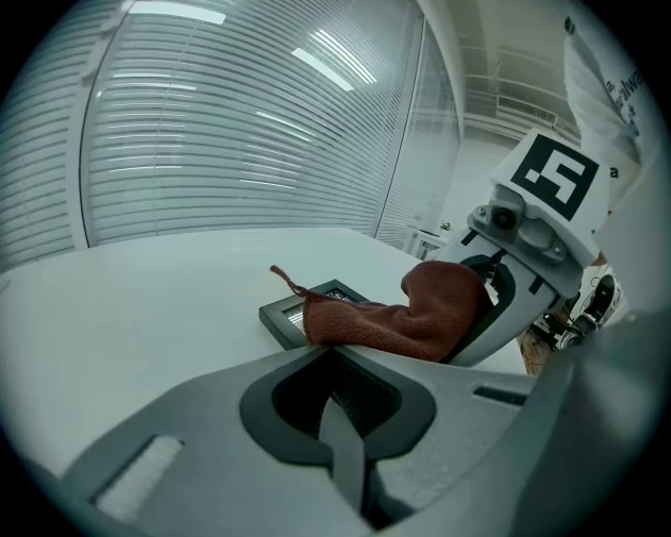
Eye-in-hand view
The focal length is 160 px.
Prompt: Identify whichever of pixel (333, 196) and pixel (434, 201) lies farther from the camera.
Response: pixel (434, 201)

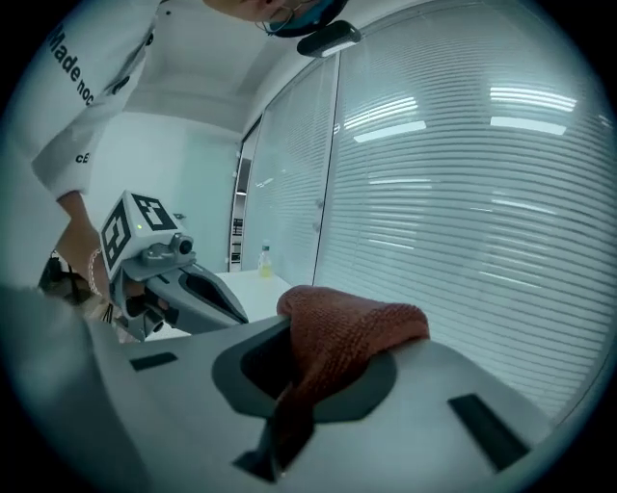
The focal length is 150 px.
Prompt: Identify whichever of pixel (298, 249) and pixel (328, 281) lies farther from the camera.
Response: pixel (298, 249)

